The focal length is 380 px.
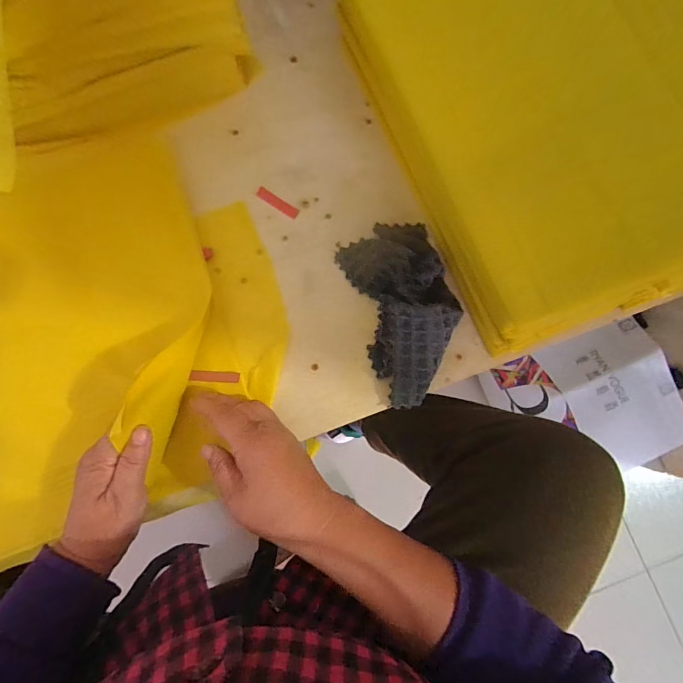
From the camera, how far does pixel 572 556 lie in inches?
14.29

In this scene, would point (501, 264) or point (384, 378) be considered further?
point (384, 378)

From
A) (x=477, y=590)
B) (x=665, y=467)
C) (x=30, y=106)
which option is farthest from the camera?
(x=665, y=467)

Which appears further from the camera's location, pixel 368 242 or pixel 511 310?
pixel 368 242

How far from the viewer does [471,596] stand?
0.855ft

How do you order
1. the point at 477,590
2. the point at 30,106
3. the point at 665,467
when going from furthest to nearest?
the point at 665,467 > the point at 30,106 > the point at 477,590

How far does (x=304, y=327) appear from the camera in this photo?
35.9 centimetres

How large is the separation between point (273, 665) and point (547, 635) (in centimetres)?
18.8

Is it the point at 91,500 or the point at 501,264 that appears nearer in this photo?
the point at 501,264

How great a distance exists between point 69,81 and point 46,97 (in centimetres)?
2.7

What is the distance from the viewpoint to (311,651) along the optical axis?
0.213 meters

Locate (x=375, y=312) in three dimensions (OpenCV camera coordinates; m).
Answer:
(0.032, -0.028, 0.358)

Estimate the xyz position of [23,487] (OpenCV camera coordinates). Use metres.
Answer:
(-0.284, 0.130, 0.337)

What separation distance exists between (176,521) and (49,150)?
493 mm

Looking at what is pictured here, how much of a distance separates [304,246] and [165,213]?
139mm

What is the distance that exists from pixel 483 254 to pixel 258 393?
22.4 cm

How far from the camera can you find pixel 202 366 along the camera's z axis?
1.132 feet

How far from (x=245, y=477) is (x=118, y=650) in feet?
0.556

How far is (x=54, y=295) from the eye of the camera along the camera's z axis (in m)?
0.356

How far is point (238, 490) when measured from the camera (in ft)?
0.872

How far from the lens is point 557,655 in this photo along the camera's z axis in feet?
0.807

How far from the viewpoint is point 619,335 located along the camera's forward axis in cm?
62.6

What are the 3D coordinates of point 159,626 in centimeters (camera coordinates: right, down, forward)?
(-13.6, 21.3, 28.2)
